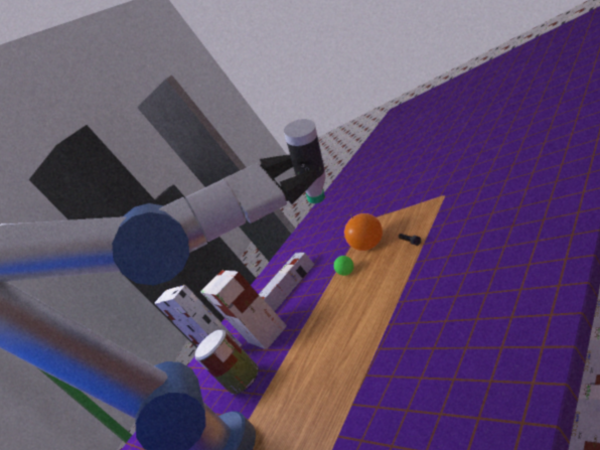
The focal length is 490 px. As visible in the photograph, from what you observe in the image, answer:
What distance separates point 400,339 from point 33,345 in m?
0.523

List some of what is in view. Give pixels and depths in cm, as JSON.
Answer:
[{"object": "bottle", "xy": [306, 155], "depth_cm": 72.5}, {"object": "ball", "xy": [343, 265], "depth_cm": 101.4}, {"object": "box", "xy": [244, 308], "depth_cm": 98.3}, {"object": "can", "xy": [227, 362], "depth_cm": 90.5}]

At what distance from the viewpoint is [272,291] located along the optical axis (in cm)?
112.7

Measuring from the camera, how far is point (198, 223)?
69.2cm

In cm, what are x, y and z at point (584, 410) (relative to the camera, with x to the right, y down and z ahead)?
(81.9, 53.4, 138.2)

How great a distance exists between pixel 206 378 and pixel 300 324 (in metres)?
0.259

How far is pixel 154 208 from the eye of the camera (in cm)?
69.7

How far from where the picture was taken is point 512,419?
52.5 centimetres

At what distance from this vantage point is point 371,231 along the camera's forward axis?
3.366ft

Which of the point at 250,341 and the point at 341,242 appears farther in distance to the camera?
the point at 341,242

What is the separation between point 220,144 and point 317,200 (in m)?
1.818

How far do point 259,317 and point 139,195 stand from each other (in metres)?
1.559

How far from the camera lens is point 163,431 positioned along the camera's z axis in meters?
0.705

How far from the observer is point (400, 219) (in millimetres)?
1090

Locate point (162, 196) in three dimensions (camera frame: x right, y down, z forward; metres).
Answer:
(-0.788, -0.161, 2.797)

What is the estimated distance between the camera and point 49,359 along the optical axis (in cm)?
66.1

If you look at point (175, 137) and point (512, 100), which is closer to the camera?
point (512, 100)

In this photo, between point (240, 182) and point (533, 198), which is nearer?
point (240, 182)
